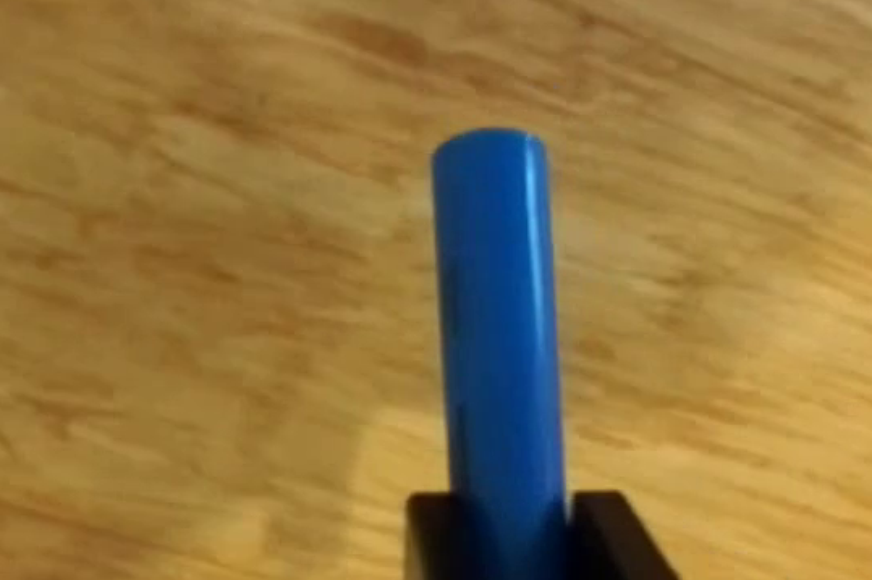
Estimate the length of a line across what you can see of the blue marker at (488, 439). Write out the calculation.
True span ≈ 1.6 cm
Opposite edges: (448, 442), (561, 435)
Span in the image = √((561 − 448)² + (442 − 435)²) = 113 px
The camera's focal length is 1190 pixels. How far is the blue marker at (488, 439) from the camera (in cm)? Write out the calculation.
Distance = focal length × true span / span in the image = 1190 × 1.6 / 113 = 16.8 cm
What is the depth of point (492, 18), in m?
0.24
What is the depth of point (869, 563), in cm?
29.5
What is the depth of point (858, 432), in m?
0.28
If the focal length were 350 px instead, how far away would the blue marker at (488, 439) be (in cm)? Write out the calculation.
Distance = focal length × true span / span in the image = 350 × 1.6 / 113 = 5.0 cm
